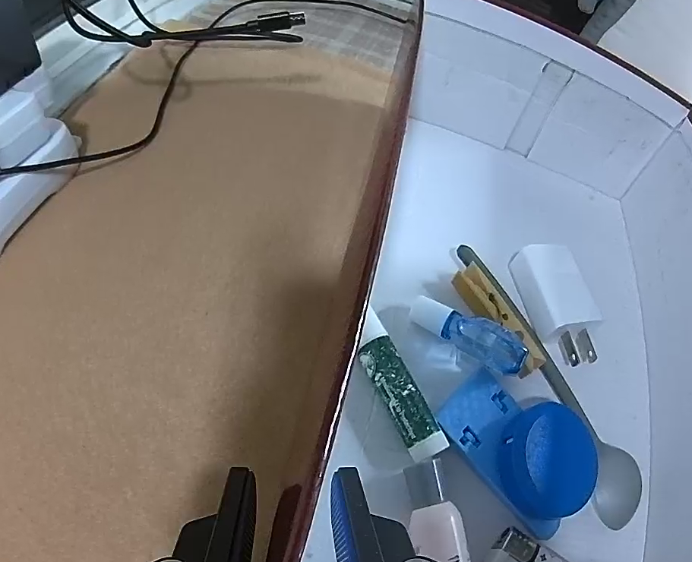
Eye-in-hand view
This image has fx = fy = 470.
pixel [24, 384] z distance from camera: 16 centimeters
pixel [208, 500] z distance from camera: 16 centimeters
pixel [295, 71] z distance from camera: 32 centimeters
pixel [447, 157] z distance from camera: 29 centimeters
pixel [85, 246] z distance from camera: 21 centimeters
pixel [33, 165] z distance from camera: 20 centimeters
